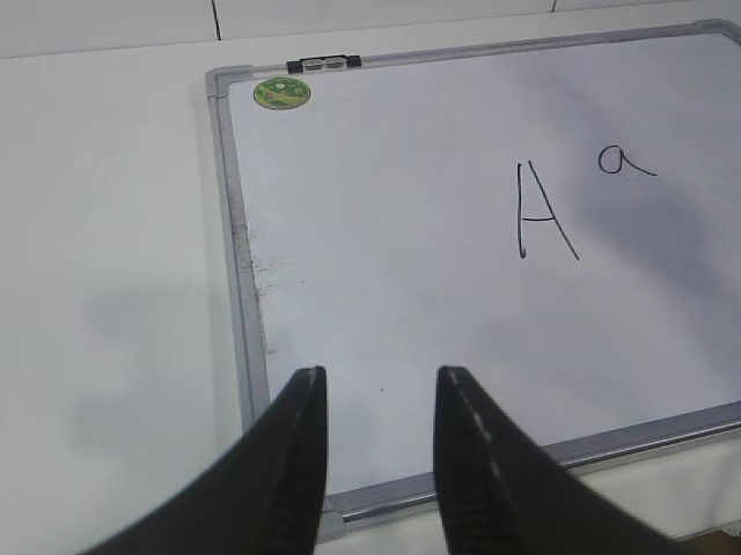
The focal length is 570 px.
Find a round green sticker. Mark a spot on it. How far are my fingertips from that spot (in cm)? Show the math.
Where the fingertips would meet: at (381, 408), depth ≈ 12.0 cm
Round green sticker: at (279, 93), depth ≈ 54.7 cm
Forward = object depth - fingertip depth = 54.7 - 12.0 = 42.7 cm
Right of the fingertips ≈ -9.0 cm
Down from the fingertips ≈ -19.1 cm
Total distance = sqrt(forward^2 + right^2 + down^2) = sqrt(42.7^2 + (-9.0)^2 + (-19.1)^2) = 47.6 cm
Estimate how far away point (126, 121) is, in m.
0.518
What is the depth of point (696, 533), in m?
0.301
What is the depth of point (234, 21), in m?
0.611
